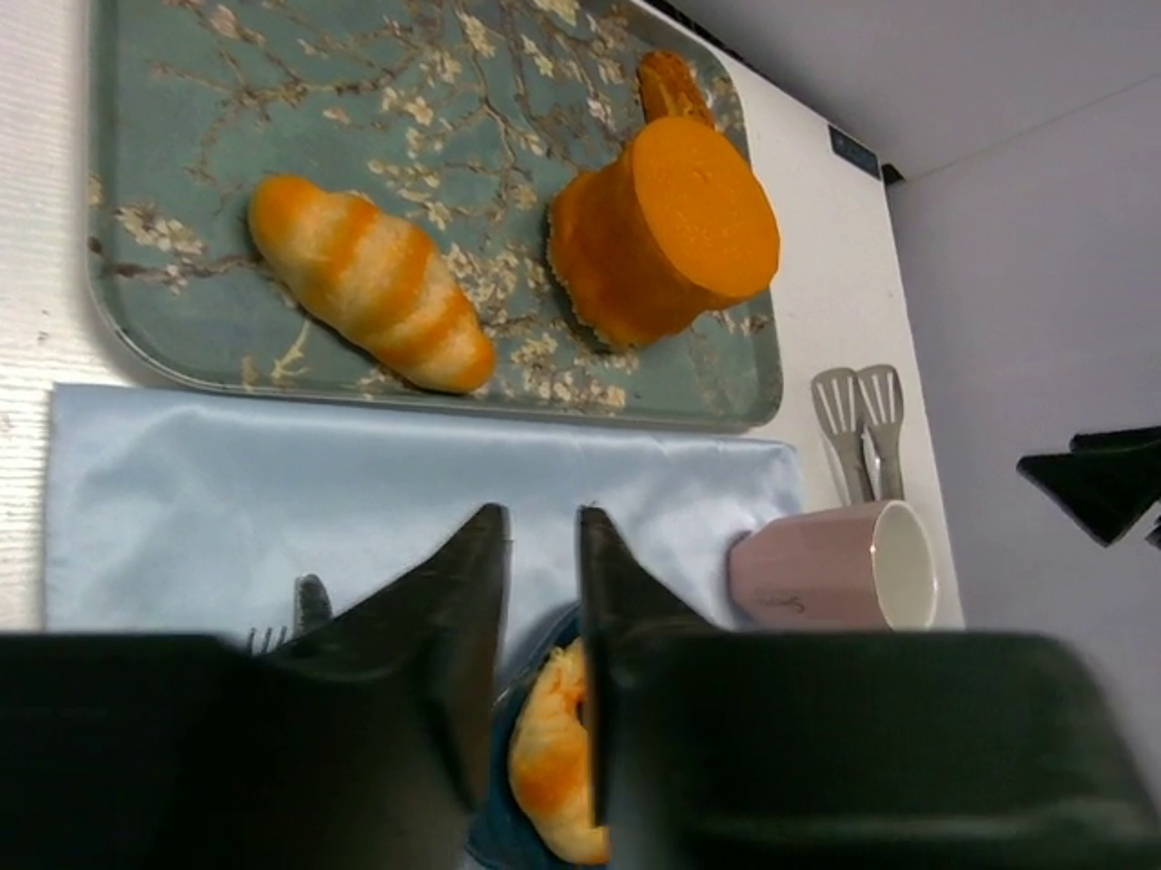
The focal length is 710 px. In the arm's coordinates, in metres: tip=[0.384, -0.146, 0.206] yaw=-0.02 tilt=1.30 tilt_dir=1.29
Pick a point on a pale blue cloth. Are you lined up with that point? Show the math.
Pale blue cloth: pixel (191, 502)
Going straight down, the gripper lands at: (245, 589)
Error right in the picture ≈ -0.026 m
Error up in the picture ≈ 0.030 m
Picture right, in the arm's axes = (cos(yaw), sin(yaw)) = (cos(-0.02), sin(-0.02)) = (1.000, -0.020)
Picture up, in the arm's axes = (-sin(yaw), cos(yaw)) = (0.020, 1.000)
Move = error right · picture right + error up · picture up = -0.026 · (1.000, -0.020) + 0.030 · (0.020, 1.000) = (-0.025, 0.031) m
New position = tip + move = (0.384, -0.146) + (-0.025, 0.031) = (0.359, -0.115) m
Distance to move = √((-0.025)² + 0.031²) = 0.040 m
Lined up (within 0.02 m)? 0.040 ≥ 0.02, so no
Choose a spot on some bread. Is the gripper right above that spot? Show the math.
Bread: pixel (360, 267)
Going straight down, the gripper lands at: (245, 589)
Error right in the picture ≈ 0.016 m
Error up in the picture ≈ 0.133 m
Picture right, in the arm's axes = (cos(yaw), sin(yaw)) = (cos(-0.02), sin(-0.02)) = (1.000, -0.020)
Picture up, in the arm's axes = (-sin(yaw), cos(yaw)) = (0.020, 1.000)
Move = error right · picture right + error up · picture up = 0.016 · (1.000, -0.020) + 0.133 · (0.020, 1.000) = (0.019, 0.133) m
New position = tip + move = (0.384, -0.146) + (0.019, 0.133) = (0.403, -0.013) m
Distance to move = √(0.019² + 0.133²) = 0.134 m
Lined up (within 0.02 m)? 0.134 ≥ 0.02, so no
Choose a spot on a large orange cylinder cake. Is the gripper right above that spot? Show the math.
Large orange cylinder cake: pixel (663, 236)
Going straight down, the gripper lands at: (245, 589)
Error right in the picture ≈ 0.150 m
Error up in the picture ≈ 0.181 m
Picture right, in the arm's axes = (cos(yaw), sin(yaw)) = (cos(-0.02), sin(-0.02)) = (1.000, -0.020)
Picture up, in the arm's axes = (-sin(yaw), cos(yaw)) = (0.020, 1.000)
Move = error right · picture right + error up · picture up = 0.150 · (1.000, -0.020) + 0.181 · (0.020, 1.000) = (0.154, 0.178) m
New position = tip + move = (0.384, -0.146) + (0.154, 0.178) = (0.538, 0.032) m
Distance to move = √(0.154² + 0.178²) = 0.235 m
Lined up (within 0.02 m)? 0.235 ≥ 0.02, so no
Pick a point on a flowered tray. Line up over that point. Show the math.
Flowered tray: pixel (458, 109)
Going straight down, the gripper lands at: (245, 589)
Error right in the picture ≈ 0.073 m
Error up in the picture ≈ 0.269 m
Picture right, in the arm's axes = (cos(yaw), sin(yaw)) = (cos(-0.02), sin(-0.02)) = (1.000, -0.020)
Picture up, in the arm's axes = (-sin(yaw), cos(yaw)) = (0.020, 1.000)
Move = error right · picture right + error up · picture up = 0.073 · (1.000, -0.020) + 0.269 · (0.020, 1.000) = (0.078, 0.268) m
New position = tip + move = (0.384, -0.146) + (0.078, 0.268) = (0.462, 0.122) m
Distance to move = √(0.078² + 0.268²) = 0.279 m
Already lined up (within 0.02 m)? 0.279 ≥ 0.02, so no
